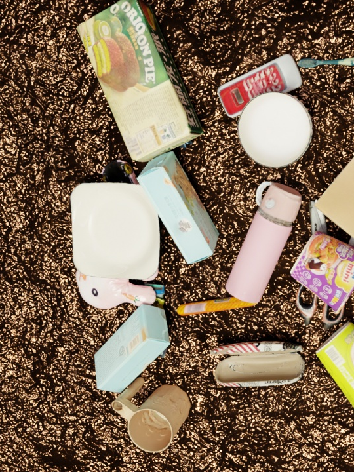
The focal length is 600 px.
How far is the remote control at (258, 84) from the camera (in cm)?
96.6
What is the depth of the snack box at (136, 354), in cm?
107.3
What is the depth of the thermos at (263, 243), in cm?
100.3
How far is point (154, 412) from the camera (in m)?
1.053
